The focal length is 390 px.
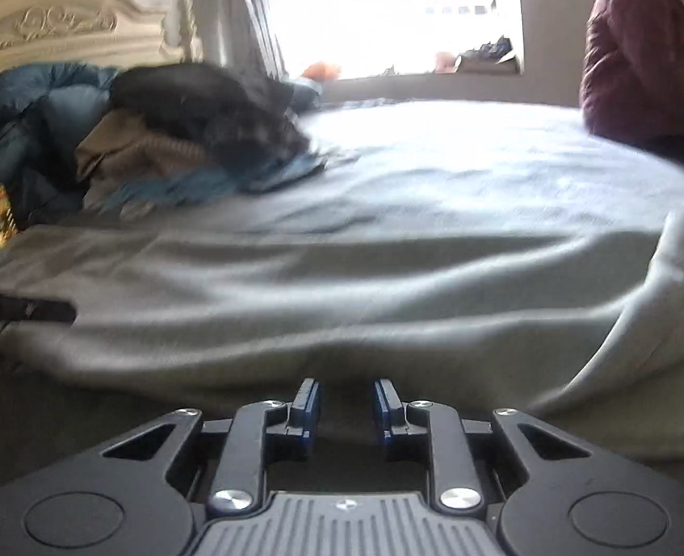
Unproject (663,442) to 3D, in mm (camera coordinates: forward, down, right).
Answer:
(125, 76, 152)

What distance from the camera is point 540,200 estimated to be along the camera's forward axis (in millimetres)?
411

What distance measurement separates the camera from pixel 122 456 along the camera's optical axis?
0.067 meters

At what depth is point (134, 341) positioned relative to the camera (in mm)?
236

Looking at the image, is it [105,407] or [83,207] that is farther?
[83,207]

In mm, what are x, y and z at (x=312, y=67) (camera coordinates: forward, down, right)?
(2254, -1362, -195)

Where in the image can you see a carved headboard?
(35,33)

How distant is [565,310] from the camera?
20.8 centimetres

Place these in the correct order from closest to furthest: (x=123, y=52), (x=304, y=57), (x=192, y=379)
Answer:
(x=192, y=379) → (x=123, y=52) → (x=304, y=57)

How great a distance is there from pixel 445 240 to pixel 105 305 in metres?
0.294

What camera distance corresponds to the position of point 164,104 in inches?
26.84

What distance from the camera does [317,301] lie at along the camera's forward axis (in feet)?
0.802

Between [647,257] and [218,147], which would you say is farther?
[218,147]

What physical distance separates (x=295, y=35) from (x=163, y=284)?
279.4 cm

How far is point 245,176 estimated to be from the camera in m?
0.648

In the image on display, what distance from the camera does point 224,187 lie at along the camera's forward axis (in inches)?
24.73

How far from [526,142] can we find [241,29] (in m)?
1.981

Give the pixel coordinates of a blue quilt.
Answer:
(9,117)

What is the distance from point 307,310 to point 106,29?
1.754 metres
